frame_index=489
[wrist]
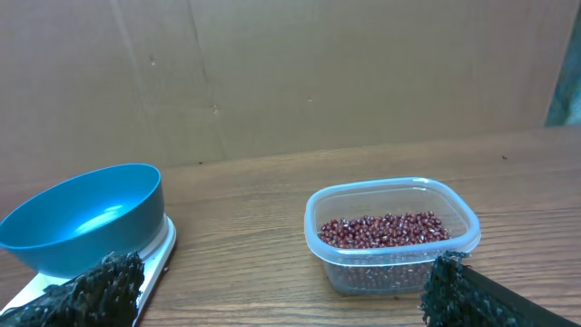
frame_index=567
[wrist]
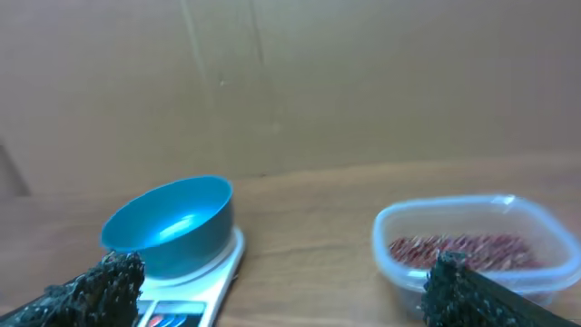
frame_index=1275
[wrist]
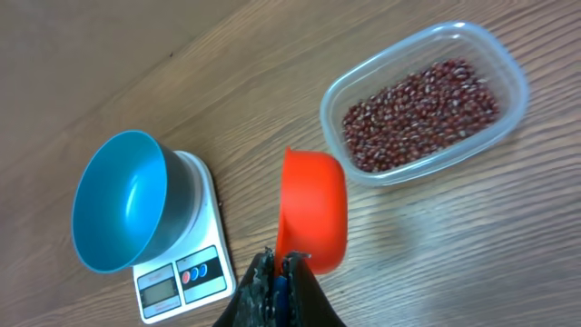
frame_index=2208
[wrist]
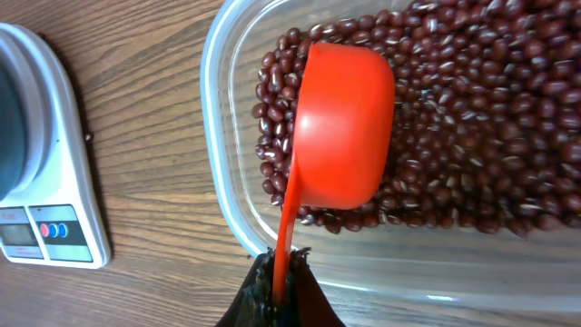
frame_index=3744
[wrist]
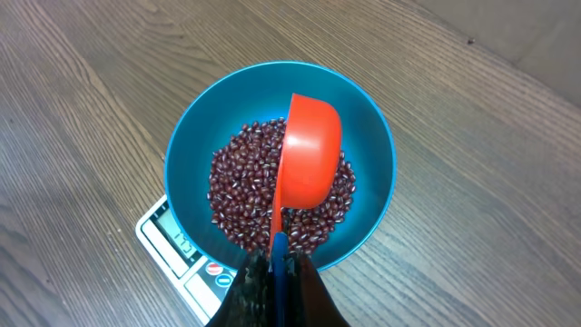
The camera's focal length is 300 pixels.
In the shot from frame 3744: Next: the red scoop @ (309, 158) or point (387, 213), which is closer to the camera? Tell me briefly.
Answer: Going with the red scoop @ (309, 158).
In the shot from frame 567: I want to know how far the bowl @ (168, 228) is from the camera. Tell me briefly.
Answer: Looks like 45 centimeters.
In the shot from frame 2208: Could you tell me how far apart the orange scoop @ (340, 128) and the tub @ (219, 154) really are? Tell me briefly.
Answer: About 5 centimeters, straight-line.
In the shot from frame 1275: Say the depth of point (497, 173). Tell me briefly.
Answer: About 27 centimeters from the camera.
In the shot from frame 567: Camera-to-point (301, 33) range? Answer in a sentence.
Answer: The depth is 54 centimeters.
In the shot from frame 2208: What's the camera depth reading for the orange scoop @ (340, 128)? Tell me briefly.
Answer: About 9 centimeters.
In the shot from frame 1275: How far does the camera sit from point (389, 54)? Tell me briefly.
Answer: Roughly 28 centimeters.
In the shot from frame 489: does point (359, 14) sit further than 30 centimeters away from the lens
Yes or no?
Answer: yes
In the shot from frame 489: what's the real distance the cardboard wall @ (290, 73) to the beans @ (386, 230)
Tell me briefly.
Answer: Roughly 36 centimeters in a straight line.
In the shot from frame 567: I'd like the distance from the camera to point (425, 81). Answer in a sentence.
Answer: The camera is 53 centimeters from point (425, 81).
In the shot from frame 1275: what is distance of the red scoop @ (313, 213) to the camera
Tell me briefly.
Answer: 12 centimeters, roughly.
